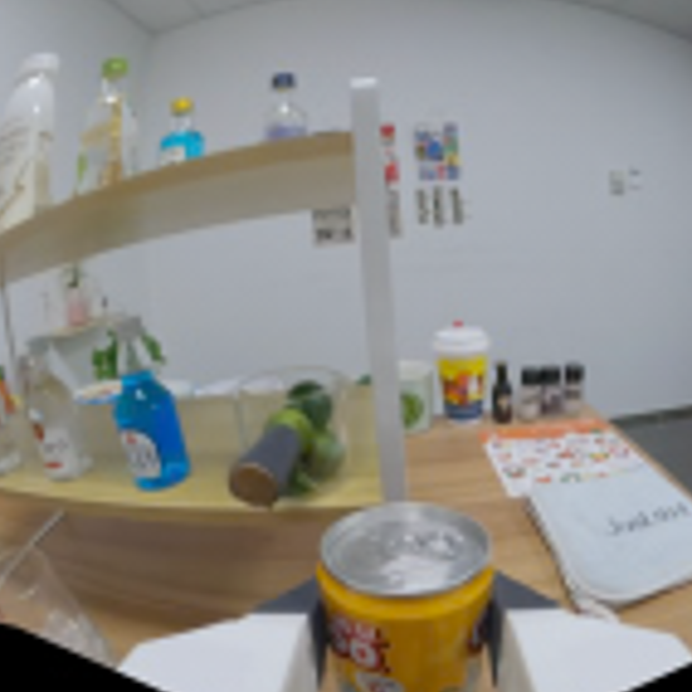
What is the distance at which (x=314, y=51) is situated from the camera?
1.769 m

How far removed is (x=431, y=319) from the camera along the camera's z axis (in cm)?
199.3

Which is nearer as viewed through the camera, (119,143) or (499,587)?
(499,587)

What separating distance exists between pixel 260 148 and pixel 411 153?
1904 mm

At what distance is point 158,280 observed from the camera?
2.057 m

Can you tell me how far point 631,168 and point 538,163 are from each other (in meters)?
0.567

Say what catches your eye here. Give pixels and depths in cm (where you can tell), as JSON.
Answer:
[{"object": "wooden shelf", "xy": [168, 202]}, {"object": "white bag", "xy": [635, 533], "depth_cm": 29.9}, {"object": "printed sheet", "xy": [572, 460], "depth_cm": 49.0}, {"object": "dark bottle", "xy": [280, 460], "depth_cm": 16.2}, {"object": "blue bottle", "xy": [148, 431], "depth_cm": 21.6}, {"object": "can", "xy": [406, 616], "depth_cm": 8.3}]

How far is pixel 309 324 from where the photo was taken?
2043 mm

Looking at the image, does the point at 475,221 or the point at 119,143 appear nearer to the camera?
the point at 119,143

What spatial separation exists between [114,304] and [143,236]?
5.531 feet

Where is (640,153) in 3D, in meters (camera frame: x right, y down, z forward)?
(1.547, -1.087, 1.716)

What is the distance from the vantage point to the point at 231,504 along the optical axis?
0.679ft

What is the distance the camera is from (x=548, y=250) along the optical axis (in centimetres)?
188.2

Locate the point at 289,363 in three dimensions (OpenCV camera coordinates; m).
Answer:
(-0.278, 0.082, 2.086)

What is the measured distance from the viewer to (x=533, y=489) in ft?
1.330

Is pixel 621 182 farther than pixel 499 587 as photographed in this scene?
Yes

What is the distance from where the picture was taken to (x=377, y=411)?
0.592ft

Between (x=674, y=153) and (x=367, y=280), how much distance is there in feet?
8.572
